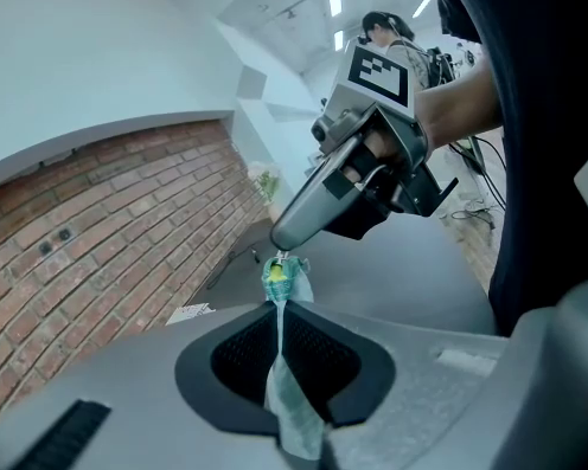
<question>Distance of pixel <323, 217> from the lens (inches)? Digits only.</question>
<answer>5.2</answer>
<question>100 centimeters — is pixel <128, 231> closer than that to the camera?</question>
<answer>Yes.</answer>
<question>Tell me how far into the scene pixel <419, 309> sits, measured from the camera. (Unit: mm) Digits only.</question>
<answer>244</answer>
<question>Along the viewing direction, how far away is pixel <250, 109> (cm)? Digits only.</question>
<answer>100.9</answer>
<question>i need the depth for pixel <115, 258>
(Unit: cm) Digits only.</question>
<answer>41.4</answer>
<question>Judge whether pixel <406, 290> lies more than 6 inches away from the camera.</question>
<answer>Yes.</answer>
